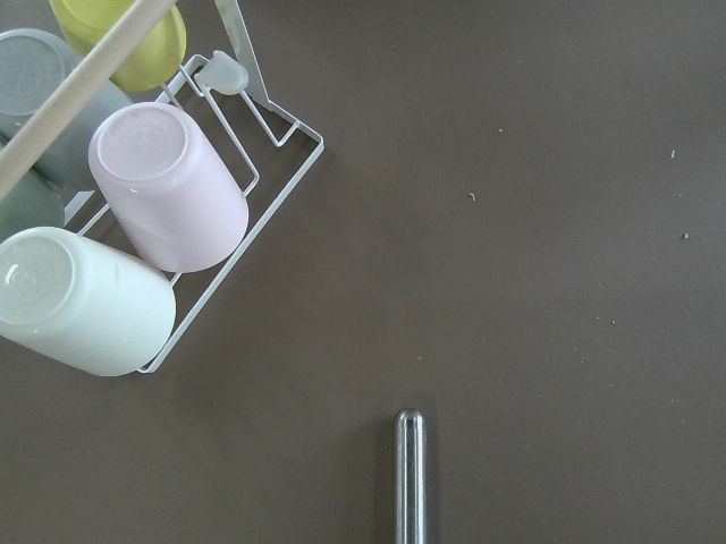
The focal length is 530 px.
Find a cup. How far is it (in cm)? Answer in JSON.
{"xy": [82, 303], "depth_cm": 25.3}
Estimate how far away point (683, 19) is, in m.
0.469
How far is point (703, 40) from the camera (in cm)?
46.6
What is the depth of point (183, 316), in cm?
41.2
